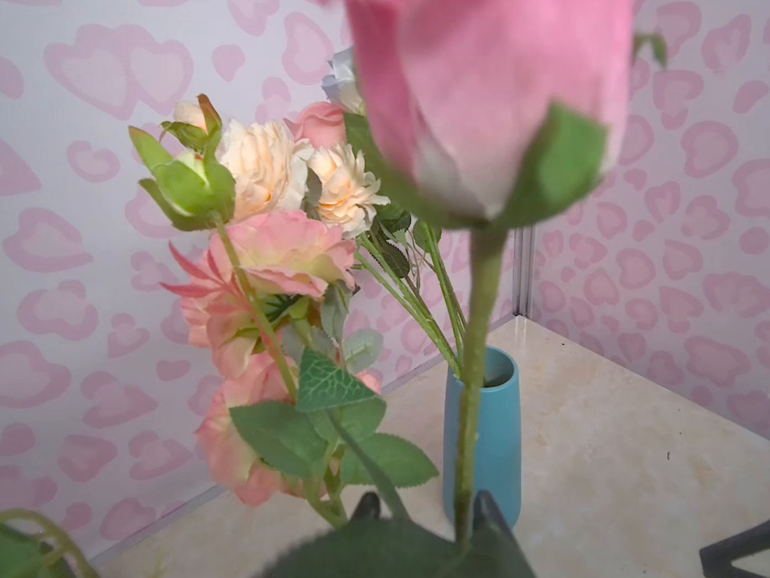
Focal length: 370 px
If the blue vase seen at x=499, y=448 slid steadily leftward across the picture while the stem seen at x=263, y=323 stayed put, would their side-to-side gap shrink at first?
Yes.
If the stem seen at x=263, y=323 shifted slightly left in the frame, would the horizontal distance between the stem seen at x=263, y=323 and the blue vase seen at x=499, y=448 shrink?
No.
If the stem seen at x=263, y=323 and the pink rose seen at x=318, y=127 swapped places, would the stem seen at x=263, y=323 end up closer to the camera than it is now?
No.
